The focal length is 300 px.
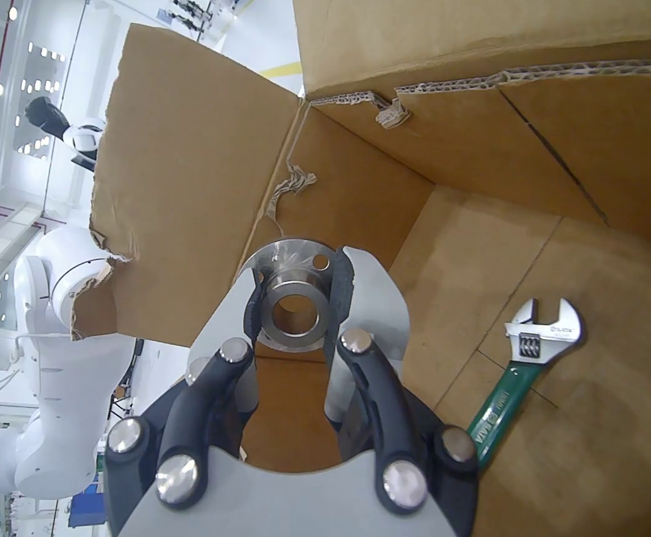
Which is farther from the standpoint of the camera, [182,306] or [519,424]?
[182,306]

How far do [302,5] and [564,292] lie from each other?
239 millimetres

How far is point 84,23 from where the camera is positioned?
200.12 inches

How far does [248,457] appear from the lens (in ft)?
0.637

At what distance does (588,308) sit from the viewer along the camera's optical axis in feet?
0.598

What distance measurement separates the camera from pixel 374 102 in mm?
152

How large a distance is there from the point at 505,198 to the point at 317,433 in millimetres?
231

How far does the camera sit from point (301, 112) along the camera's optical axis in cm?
21.0

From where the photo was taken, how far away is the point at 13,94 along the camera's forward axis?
4571 millimetres

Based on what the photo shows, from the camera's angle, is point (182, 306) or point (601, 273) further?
point (182, 306)

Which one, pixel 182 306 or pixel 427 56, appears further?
pixel 182 306

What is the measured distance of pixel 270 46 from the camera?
303.6 cm

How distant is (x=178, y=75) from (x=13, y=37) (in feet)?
25.235

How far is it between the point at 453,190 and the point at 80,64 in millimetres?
7834

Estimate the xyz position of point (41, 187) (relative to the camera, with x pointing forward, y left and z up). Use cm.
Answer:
(519.4, 549.8, 157.6)

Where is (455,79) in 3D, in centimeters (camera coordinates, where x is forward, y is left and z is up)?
(10.9, -4.7, 6.8)

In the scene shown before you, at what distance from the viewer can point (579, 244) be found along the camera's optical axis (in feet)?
0.632

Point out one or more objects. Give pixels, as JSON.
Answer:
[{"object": "metal ring", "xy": [291, 314]}]
